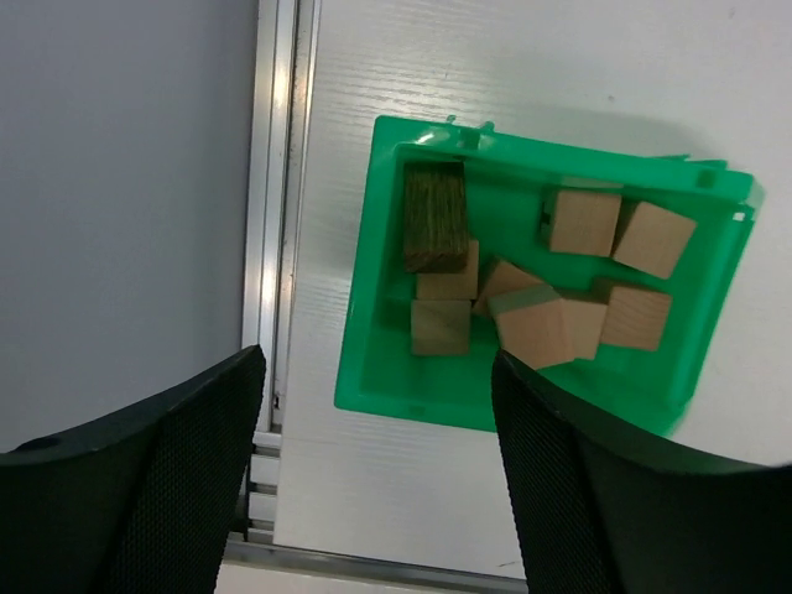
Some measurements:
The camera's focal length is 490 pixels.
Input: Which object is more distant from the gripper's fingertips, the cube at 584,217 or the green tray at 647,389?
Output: the green tray
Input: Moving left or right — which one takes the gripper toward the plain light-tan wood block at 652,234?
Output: right
